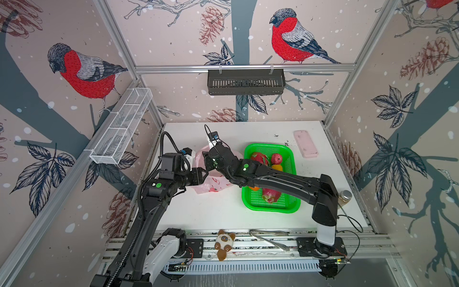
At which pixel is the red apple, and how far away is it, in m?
(276, 158), 0.972 m
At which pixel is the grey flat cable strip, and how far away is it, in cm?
(254, 232), 79.9 cm
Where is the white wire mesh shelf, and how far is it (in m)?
(124, 120), 0.827 m
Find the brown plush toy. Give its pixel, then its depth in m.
(224, 241), 0.736 m
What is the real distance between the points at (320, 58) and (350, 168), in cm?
65.7
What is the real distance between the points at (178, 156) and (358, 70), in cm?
104.0
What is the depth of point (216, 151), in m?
0.551
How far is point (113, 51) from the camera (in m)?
0.855
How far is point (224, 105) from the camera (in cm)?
119.6
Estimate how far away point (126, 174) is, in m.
0.898
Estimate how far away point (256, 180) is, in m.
0.524
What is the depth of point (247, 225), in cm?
80.1
